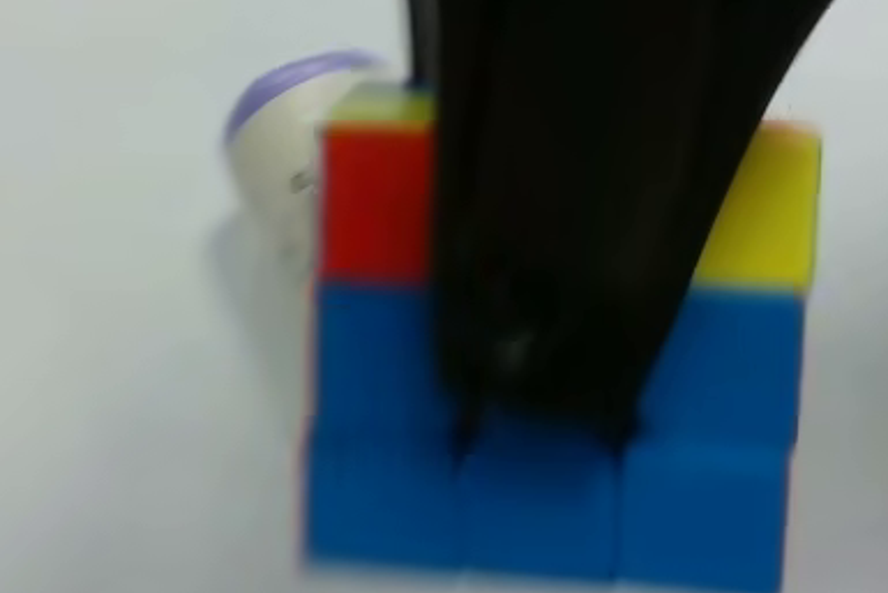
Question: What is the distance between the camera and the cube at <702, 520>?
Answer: 0.161 metres

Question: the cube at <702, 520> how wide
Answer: 0.018 metres

